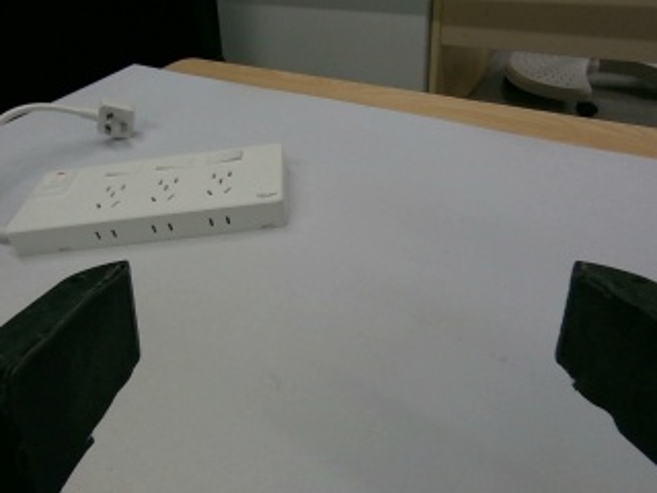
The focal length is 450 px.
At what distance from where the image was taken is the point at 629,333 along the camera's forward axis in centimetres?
7.8

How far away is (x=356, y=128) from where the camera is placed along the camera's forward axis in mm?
442

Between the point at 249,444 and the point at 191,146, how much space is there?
1.053 ft

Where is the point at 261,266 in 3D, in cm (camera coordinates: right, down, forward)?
(-4.6, 1.3, 30.5)

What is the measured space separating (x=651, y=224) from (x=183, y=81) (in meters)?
0.536

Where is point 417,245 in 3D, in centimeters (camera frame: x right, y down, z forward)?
(6.0, -0.1, 30.7)

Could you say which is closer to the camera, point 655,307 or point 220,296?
point 655,307

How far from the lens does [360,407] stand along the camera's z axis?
22.1 centimetres

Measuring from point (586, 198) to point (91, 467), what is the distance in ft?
1.155

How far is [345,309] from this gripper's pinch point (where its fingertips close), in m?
0.160

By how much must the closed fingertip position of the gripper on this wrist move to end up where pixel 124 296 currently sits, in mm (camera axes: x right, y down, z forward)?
(-42, 3, -29)

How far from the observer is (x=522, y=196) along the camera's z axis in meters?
0.338

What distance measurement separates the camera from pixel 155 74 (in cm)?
61.5

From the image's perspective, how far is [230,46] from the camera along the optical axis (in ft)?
6.045

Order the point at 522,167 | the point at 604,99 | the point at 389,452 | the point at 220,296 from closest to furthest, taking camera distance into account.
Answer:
1. the point at 389,452
2. the point at 220,296
3. the point at 522,167
4. the point at 604,99

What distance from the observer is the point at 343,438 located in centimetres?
21.0

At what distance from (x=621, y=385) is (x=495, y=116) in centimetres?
44.4

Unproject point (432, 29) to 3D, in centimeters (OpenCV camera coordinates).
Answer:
(32.1, -67.4, 140.1)

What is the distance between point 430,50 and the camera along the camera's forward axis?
4.739ft

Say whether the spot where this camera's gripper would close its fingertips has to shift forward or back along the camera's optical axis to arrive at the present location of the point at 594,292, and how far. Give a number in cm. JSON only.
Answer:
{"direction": "back", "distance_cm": 2.8}

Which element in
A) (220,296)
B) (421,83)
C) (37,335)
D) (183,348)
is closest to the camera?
(37,335)

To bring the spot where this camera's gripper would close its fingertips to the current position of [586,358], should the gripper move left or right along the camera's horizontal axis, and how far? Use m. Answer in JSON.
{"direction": "right", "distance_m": 0.046}

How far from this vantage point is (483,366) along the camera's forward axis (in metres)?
0.233

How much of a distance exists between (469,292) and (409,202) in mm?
97

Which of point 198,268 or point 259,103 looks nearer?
point 198,268

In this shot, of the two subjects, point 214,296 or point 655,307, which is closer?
point 655,307

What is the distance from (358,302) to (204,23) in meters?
1.361
